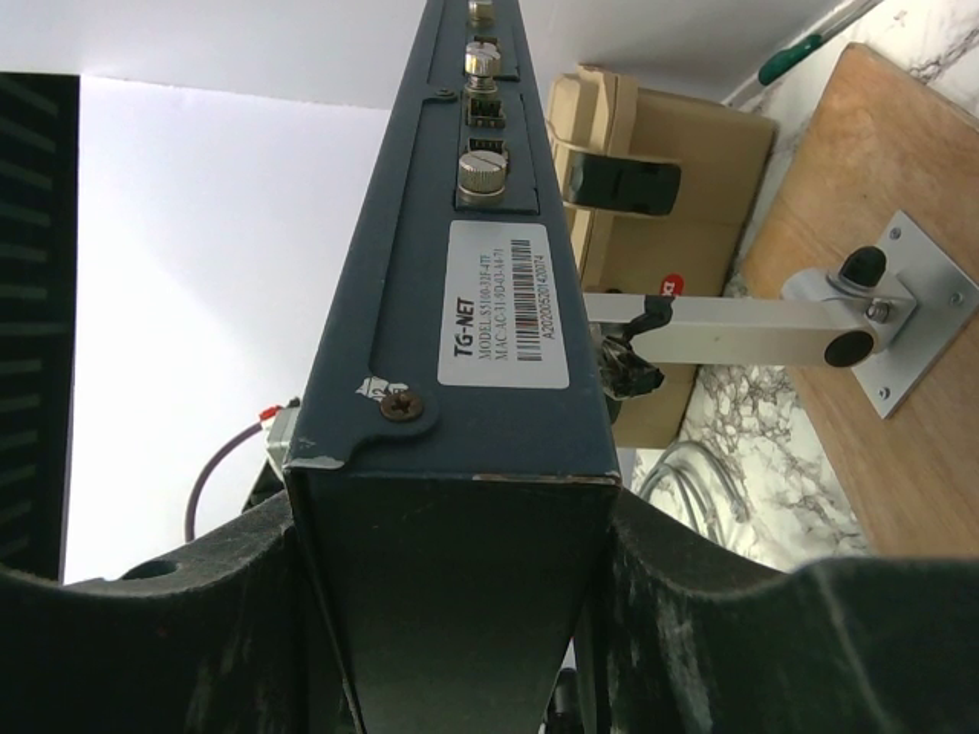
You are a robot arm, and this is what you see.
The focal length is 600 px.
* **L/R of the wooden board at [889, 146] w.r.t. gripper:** Right
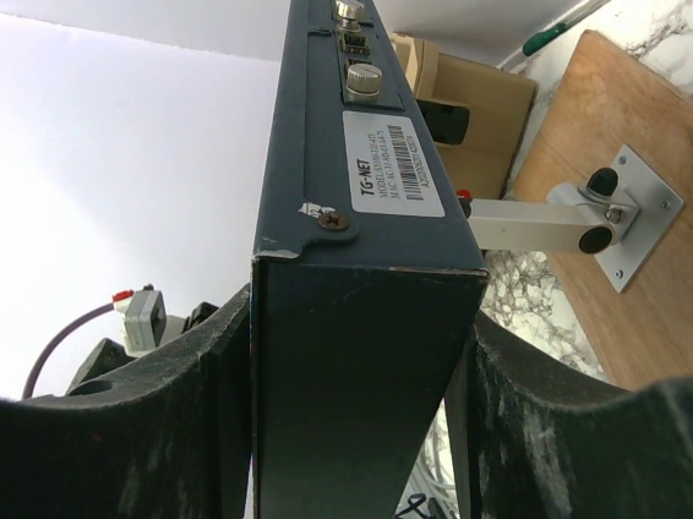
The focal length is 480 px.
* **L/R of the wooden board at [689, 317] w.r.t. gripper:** Right
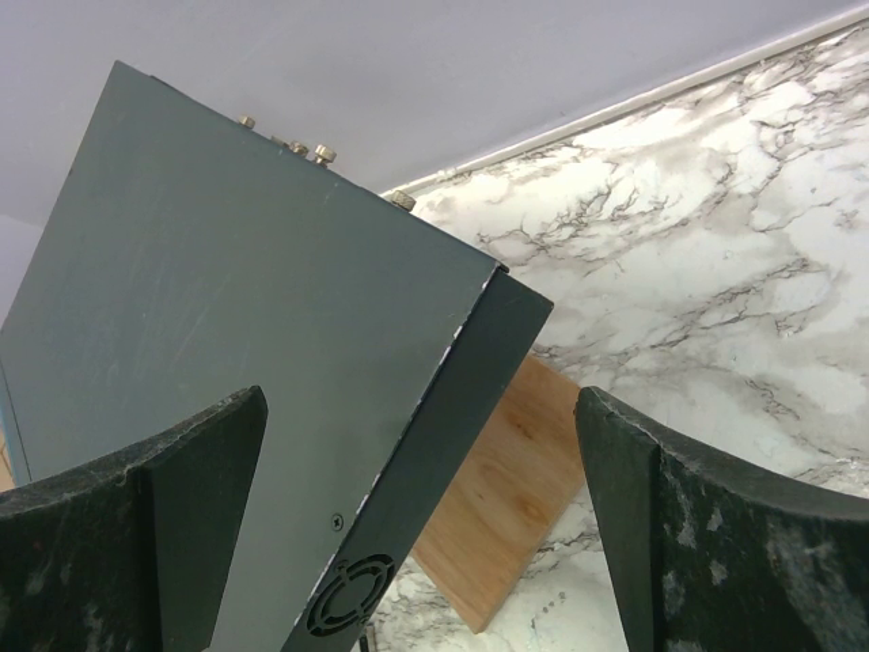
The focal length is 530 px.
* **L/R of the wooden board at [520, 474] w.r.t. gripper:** Right
